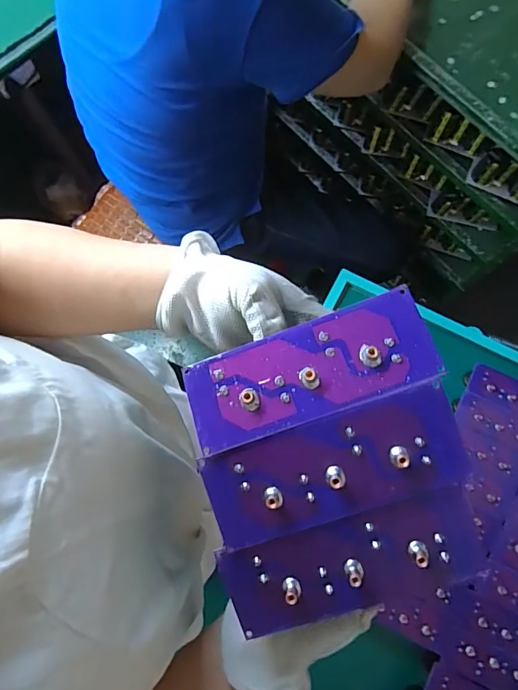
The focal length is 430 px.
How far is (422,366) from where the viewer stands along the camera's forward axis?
22.8 centimetres

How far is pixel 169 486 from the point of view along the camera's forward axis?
293mm

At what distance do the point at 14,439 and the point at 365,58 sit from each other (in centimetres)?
69.3

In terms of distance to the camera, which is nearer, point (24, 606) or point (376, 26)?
point (24, 606)

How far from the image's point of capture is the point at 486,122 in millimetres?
645

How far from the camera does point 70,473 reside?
194mm

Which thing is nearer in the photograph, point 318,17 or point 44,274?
point 44,274

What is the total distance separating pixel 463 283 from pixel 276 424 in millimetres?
867

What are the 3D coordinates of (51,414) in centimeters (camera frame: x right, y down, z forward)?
(-9.4, 3.1, 19.6)

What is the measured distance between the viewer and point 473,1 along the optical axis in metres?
0.694

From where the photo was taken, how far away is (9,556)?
0.164 meters

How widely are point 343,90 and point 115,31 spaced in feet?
1.065

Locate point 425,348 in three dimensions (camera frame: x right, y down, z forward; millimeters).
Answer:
(89, 2, 231)

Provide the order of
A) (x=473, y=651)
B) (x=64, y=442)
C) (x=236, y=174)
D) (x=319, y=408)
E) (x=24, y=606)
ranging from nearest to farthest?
(x=24, y=606)
(x=64, y=442)
(x=319, y=408)
(x=473, y=651)
(x=236, y=174)

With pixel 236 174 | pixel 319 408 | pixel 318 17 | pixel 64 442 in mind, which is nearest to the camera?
pixel 64 442

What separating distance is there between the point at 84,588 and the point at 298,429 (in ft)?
0.401

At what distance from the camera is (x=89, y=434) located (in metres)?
0.210

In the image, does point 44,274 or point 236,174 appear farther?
point 236,174

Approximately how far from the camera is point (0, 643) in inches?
6.28

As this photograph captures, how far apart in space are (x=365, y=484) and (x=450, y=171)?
0.714 m

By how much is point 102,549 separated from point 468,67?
802 mm

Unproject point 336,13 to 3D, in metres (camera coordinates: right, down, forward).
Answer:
(0.096, -0.413, 0.540)

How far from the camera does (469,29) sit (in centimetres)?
68.7
